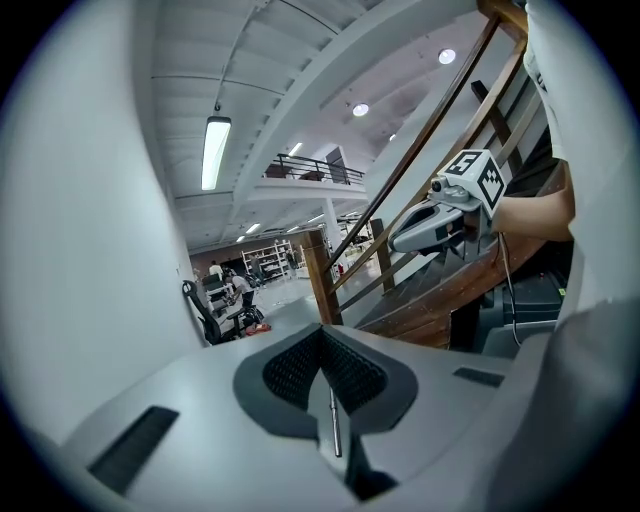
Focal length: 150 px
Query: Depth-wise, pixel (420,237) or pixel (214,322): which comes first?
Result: pixel (420,237)
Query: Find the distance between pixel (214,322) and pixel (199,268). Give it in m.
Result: 4.96
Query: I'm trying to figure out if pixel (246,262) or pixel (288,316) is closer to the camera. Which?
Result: pixel (288,316)
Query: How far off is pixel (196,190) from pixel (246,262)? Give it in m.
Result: 3.50
